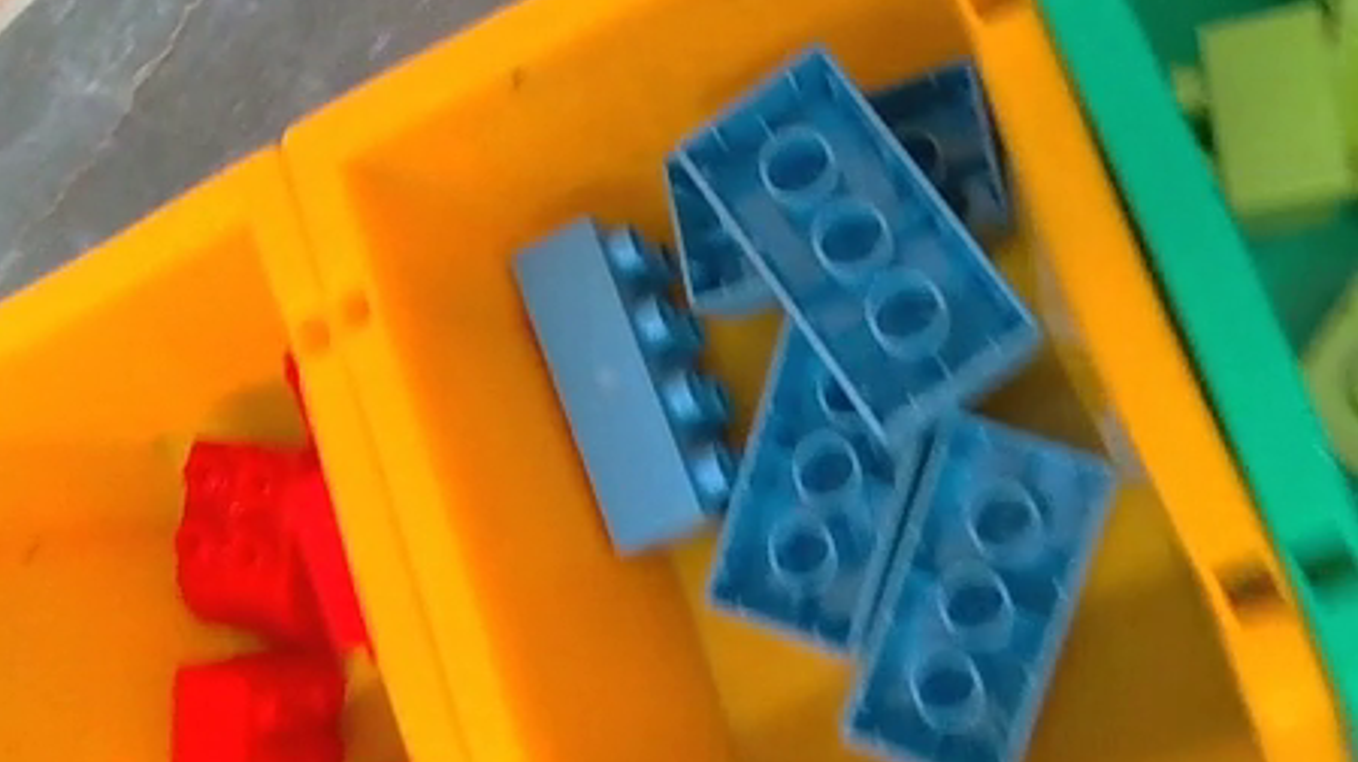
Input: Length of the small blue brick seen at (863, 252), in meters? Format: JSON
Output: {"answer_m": 0.065}
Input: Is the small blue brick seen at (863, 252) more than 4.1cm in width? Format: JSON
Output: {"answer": false}
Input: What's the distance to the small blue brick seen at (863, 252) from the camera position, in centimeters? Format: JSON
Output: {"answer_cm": 20.2}
